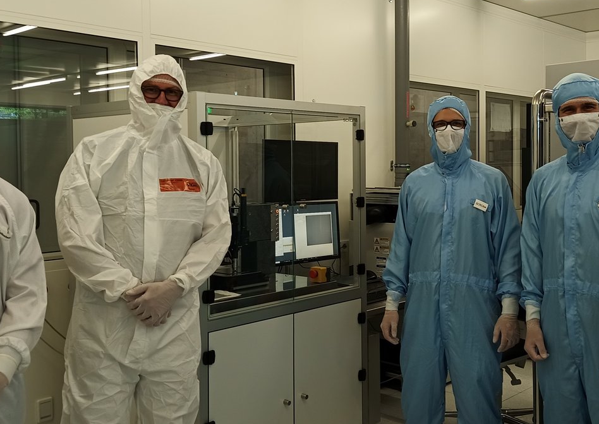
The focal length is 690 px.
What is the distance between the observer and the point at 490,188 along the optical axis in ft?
8.88

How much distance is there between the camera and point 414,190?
2.86m

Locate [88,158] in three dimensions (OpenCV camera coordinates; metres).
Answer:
(-0.70, -0.18, 2.33)

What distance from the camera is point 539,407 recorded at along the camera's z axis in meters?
2.71

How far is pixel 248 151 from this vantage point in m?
2.81

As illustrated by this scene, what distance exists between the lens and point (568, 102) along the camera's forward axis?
2.38 meters

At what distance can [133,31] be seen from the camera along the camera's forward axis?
11.1 feet

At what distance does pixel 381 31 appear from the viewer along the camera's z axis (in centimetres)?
473

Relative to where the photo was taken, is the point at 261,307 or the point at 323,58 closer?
the point at 261,307

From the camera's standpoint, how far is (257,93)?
13.3ft

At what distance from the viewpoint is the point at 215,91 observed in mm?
3867

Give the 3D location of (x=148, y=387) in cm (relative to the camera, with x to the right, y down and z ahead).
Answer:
(-49, 57, 230)

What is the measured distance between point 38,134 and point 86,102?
0.30m

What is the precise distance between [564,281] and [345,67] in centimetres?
252

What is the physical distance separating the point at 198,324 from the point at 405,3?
10.2 feet

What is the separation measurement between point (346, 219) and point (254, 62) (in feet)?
4.41

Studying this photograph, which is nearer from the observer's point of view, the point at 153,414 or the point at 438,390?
the point at 153,414

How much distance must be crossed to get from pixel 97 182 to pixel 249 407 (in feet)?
3.51

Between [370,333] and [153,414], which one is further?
[370,333]

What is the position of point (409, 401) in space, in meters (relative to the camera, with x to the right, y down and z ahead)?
(0.44, 0.75, 2.76)

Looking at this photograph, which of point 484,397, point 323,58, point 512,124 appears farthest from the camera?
point 512,124

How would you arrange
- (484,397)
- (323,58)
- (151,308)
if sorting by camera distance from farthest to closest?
(323,58), (484,397), (151,308)

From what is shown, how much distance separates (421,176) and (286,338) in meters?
0.87
